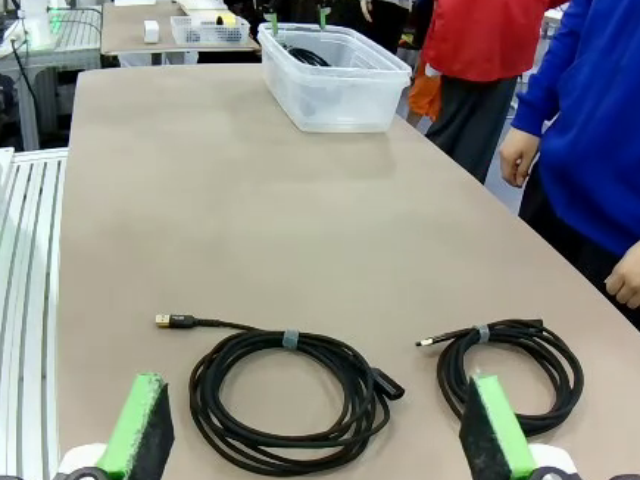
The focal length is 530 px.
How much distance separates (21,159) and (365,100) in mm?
723

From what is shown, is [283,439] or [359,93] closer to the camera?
[283,439]

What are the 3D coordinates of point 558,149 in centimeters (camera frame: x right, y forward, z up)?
(39.9, 82.3, 15.2)

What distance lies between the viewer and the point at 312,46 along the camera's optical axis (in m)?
1.086

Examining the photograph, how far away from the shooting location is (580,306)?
56.2 centimetres

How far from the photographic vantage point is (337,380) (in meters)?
0.438

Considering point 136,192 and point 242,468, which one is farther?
point 136,192

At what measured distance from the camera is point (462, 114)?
77.77 inches

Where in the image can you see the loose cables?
(290, 342)

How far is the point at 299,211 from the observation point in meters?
0.659

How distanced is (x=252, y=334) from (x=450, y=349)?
0.177 metres

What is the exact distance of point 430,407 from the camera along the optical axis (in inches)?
16.70

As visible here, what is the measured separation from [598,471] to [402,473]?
0.174 metres

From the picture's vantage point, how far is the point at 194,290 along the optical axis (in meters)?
0.512

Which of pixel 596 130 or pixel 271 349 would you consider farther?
pixel 596 130

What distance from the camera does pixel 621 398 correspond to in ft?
1.470

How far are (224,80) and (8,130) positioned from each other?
1889mm

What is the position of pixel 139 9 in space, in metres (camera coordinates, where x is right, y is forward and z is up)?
(-0.906, 2.420, 1.172)
